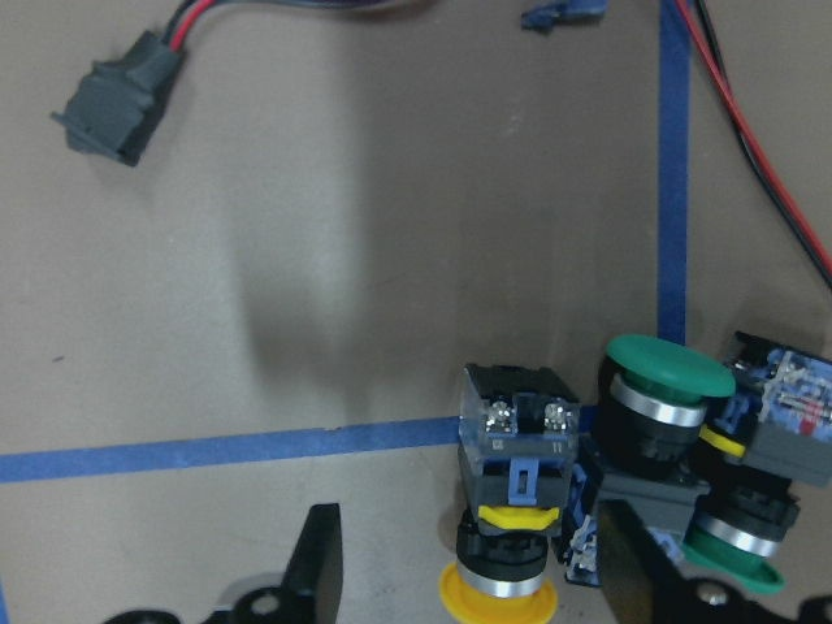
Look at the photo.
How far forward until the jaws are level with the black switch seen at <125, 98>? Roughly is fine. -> About 2 centimetres along the axis.
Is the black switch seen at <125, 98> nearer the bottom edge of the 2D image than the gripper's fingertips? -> No.
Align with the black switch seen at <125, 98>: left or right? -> Left, that's it.
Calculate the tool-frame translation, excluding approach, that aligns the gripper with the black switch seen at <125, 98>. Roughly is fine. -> Move 9 centimetres to the left and 12 centimetres up.
